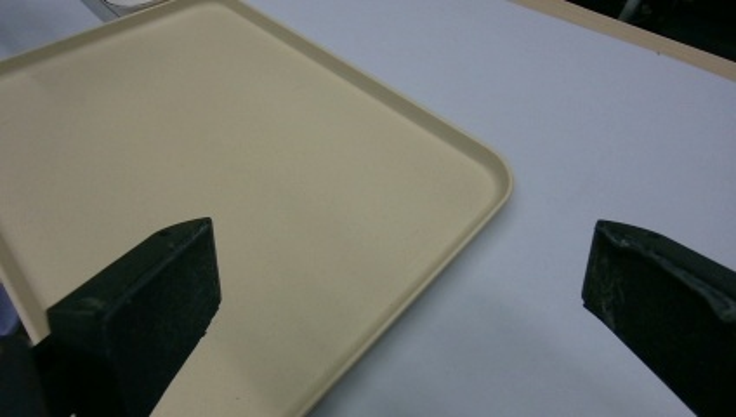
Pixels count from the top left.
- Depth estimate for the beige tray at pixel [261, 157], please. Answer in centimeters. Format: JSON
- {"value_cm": 26.7}
